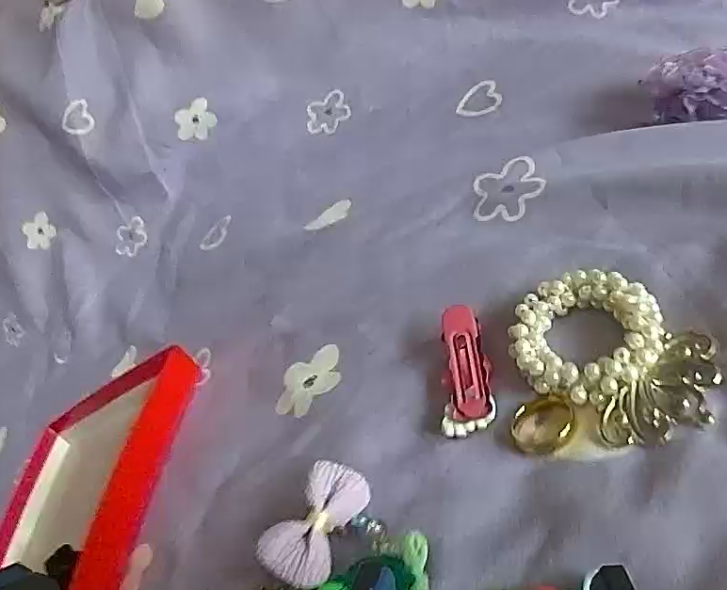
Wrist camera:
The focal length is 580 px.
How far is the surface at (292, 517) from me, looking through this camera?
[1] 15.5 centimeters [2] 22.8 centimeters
[2] 22.8 centimeters
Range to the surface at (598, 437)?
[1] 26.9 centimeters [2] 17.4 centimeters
[2] 17.4 centimeters
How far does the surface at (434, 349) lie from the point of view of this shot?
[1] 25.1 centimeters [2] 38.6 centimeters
[1] 25.1 centimeters
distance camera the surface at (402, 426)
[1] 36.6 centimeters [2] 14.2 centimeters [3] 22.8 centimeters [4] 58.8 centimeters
[3] 22.8 centimeters
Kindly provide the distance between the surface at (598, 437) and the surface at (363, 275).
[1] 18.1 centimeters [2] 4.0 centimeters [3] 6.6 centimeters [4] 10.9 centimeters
[1] 18.1 centimeters
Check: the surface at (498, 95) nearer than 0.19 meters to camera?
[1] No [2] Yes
[1] No
